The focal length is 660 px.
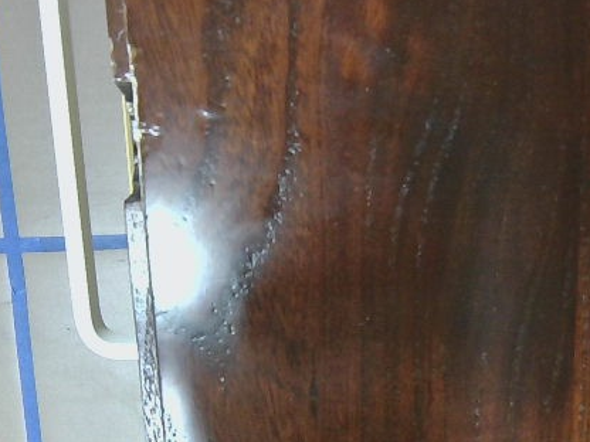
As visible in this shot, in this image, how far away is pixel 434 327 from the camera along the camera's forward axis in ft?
0.724

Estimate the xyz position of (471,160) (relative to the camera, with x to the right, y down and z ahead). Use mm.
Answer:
(57, -19, 214)

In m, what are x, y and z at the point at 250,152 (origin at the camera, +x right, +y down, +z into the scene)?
(-0.014, -0.022, 0.216)

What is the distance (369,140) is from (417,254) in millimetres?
41

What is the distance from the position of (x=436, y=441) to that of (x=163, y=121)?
5.64 inches

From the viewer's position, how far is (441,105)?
0.213m

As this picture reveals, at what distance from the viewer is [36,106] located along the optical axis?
0.427 metres

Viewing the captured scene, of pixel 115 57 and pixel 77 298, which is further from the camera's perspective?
pixel 77 298

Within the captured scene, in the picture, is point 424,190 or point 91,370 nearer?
point 424,190

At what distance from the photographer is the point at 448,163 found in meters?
0.215

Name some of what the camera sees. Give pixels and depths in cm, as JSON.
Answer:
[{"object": "white handle", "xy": [65, 142], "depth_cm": 27.2}]

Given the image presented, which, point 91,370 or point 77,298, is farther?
point 91,370

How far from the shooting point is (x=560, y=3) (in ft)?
0.683

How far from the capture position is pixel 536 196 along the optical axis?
0.215m

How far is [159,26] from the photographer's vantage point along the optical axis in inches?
8.39

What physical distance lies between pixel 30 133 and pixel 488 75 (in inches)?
12.47

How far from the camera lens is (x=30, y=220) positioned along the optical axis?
43.5cm

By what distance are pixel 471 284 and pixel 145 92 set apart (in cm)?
12.4
